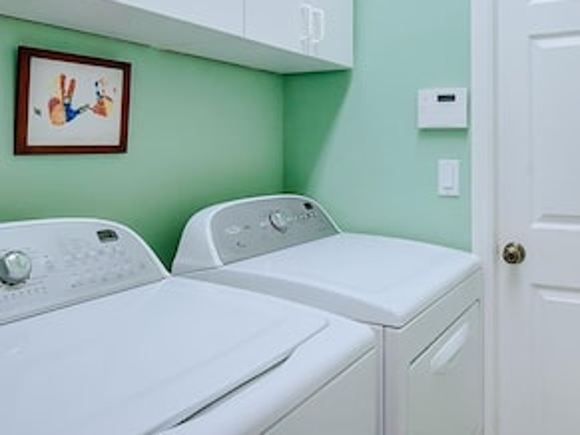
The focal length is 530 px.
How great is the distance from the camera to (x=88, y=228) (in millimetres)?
1249

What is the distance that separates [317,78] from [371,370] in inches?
49.8

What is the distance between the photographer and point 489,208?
1.73 metres

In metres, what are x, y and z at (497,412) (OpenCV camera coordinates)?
(0.72, 0.65, 1.85)

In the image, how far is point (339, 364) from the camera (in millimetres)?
953

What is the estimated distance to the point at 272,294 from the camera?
132cm

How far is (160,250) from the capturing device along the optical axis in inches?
66.3

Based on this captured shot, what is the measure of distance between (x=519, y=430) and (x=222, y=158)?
1.37 meters

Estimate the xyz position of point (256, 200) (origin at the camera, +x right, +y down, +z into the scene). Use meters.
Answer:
(-0.10, -0.06, 1.72)

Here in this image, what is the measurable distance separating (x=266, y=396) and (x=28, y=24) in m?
1.04

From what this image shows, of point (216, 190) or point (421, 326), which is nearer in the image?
point (421, 326)

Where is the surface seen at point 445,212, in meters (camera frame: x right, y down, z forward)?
(0.55, -0.02, 1.81)

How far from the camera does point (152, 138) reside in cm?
162

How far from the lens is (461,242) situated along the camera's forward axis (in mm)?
1784

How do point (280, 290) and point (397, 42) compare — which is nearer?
point (280, 290)

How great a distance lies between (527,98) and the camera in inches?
65.9

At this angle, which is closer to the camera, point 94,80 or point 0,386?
point 0,386

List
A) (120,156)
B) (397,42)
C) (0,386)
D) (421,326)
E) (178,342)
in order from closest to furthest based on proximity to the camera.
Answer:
(0,386)
(178,342)
(421,326)
(120,156)
(397,42)

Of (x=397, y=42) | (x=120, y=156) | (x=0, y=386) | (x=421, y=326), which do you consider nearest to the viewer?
(x=0, y=386)

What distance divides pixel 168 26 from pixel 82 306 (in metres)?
0.67

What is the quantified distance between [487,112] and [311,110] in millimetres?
682

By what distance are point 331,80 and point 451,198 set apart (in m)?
0.64

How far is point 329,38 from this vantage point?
1.75 m
